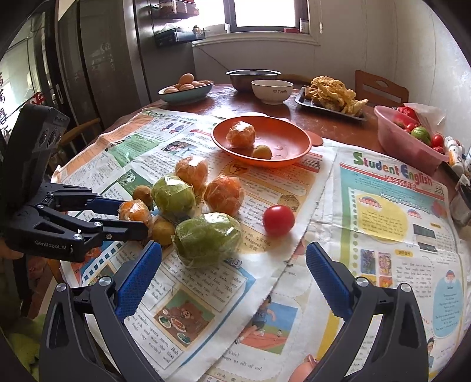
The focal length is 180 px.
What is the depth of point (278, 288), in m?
0.128
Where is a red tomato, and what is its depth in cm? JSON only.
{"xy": [278, 218], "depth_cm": 15.1}
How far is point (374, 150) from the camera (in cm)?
26.6
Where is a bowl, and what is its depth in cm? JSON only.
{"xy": [272, 92], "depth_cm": 39.1}
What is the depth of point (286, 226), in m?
0.151
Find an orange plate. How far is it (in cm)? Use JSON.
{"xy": [288, 142], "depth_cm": 26.9}
